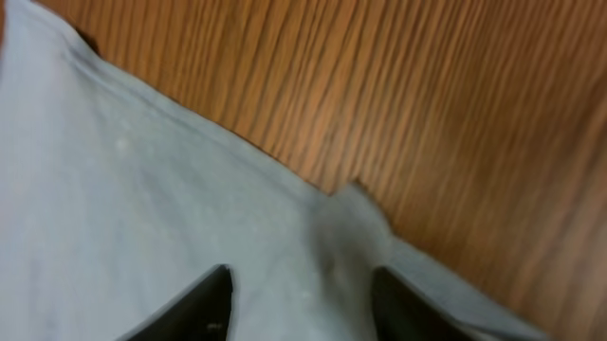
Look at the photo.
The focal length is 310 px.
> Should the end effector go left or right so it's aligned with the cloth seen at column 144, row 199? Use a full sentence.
Horizontally, the cloth seen at column 144, row 199 is offset from the gripper to the left.
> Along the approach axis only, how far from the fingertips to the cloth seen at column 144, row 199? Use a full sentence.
The axial distance from the jaws to the cloth seen at column 144, row 199 is 93 mm.
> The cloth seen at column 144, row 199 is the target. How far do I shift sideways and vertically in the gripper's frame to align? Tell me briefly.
Go 98 mm left and 25 mm down.
